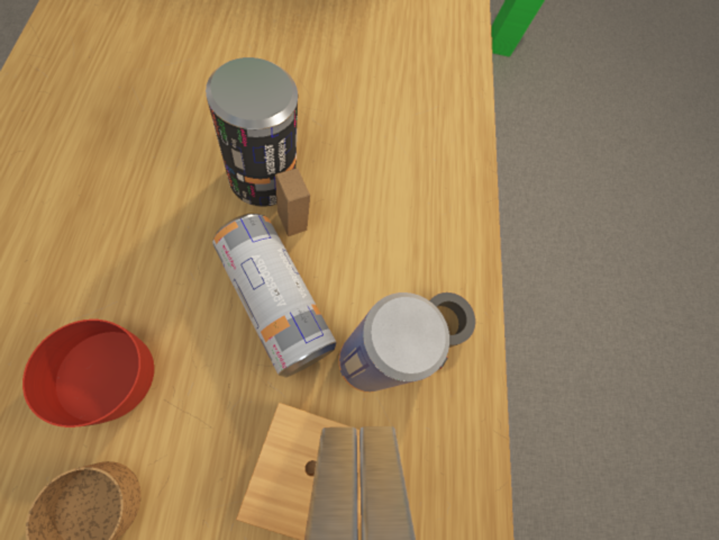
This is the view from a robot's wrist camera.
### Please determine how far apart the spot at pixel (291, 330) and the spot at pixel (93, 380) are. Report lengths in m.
About 0.16 m.

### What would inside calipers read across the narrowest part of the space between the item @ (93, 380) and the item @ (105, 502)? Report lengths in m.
About 0.03 m.

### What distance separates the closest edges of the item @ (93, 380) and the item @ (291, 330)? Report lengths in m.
About 0.08 m.

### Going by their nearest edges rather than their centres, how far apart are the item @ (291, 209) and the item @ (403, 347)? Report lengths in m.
About 0.11 m.

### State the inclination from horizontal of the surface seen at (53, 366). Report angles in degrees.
About 85 degrees.

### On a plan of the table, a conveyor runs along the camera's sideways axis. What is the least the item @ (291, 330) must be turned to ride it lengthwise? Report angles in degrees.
About 60 degrees.

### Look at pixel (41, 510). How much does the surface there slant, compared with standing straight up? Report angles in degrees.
About 0 degrees.

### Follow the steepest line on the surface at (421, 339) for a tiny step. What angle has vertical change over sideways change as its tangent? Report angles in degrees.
About 0 degrees.

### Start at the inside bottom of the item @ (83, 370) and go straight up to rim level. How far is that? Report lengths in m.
About 0.04 m.

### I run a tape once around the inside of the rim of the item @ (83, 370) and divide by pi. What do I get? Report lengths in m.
About 0.07 m.

